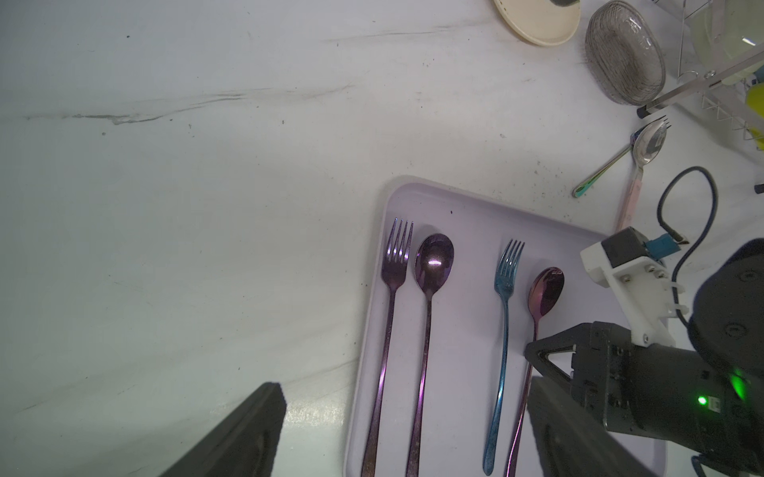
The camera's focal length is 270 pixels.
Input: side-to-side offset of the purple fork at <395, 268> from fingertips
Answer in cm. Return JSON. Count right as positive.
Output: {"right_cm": 0.7}
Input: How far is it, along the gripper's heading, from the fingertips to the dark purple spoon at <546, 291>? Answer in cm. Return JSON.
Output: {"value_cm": 16.4}
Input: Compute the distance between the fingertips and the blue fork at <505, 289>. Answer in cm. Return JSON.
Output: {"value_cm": 22.5}
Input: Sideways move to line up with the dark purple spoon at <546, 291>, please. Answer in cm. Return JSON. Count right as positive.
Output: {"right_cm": 16.7}
